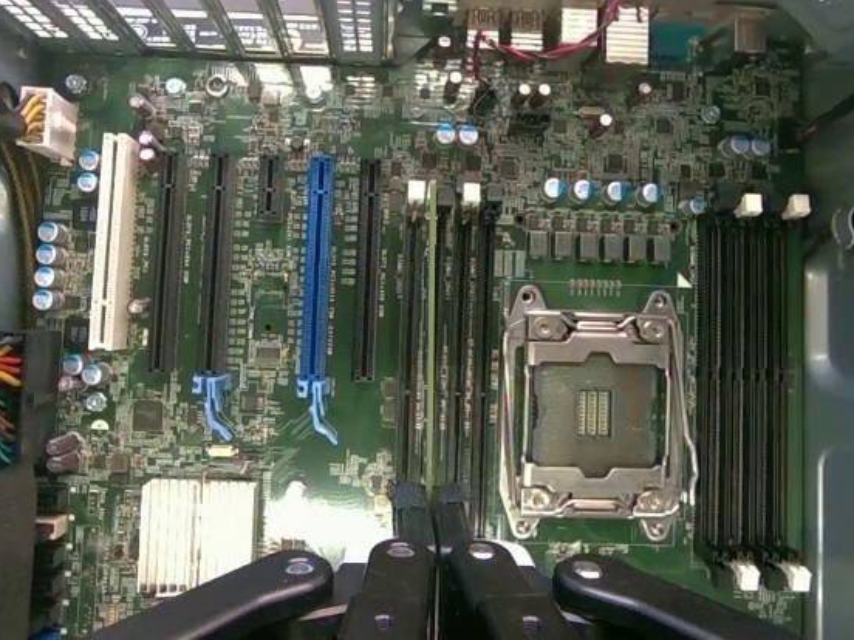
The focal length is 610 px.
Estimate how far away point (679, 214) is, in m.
0.262
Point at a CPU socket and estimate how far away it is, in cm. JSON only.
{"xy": [596, 445], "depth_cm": 25.2}
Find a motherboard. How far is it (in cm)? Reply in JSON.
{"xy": [486, 277], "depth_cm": 25.6}
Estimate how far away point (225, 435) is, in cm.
23.4
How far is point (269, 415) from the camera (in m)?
0.252
